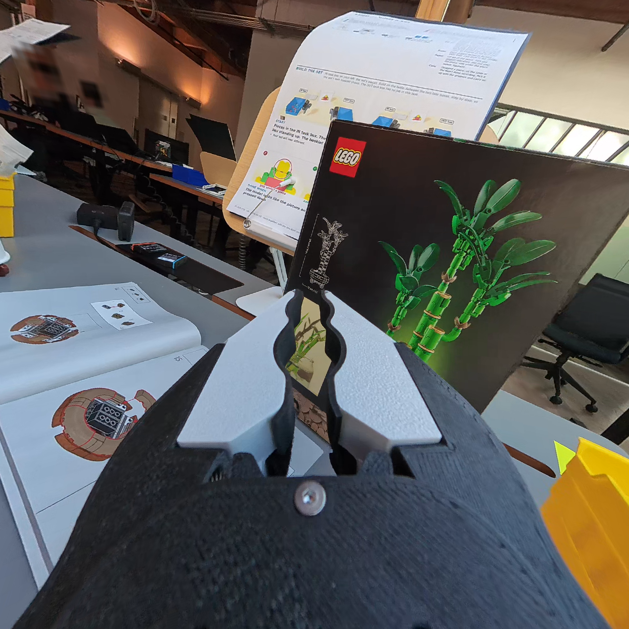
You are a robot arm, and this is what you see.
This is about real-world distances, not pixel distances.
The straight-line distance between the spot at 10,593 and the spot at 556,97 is 449.7 centimetres.
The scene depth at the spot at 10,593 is 12.6 centimetres.
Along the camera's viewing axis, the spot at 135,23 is 479.2 centimetres out.
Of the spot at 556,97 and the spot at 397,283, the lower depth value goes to the spot at 397,283.
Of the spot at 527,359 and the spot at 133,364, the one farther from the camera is the spot at 527,359.
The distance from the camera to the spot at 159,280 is 44.8 centimetres.
